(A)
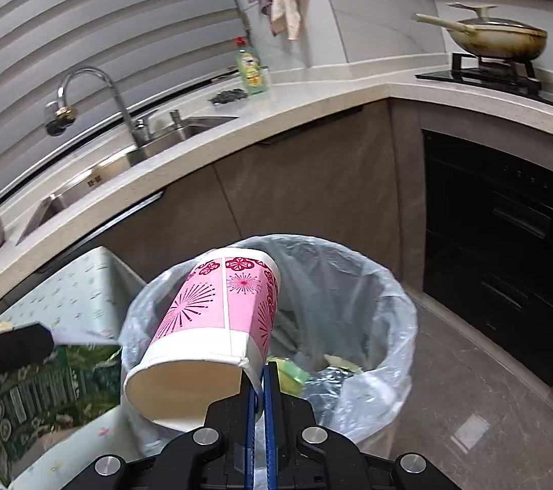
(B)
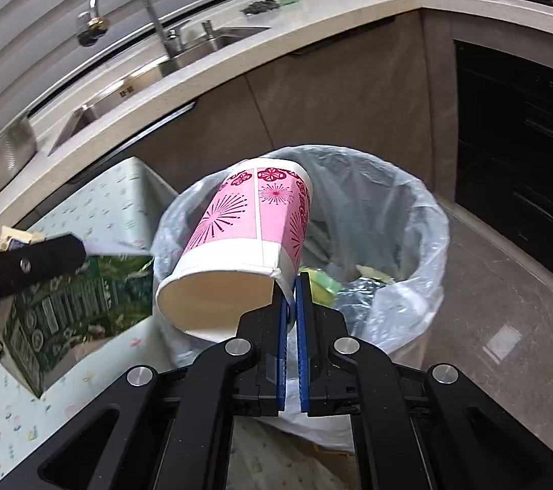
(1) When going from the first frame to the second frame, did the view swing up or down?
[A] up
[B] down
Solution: B
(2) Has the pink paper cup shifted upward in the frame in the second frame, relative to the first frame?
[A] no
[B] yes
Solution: B
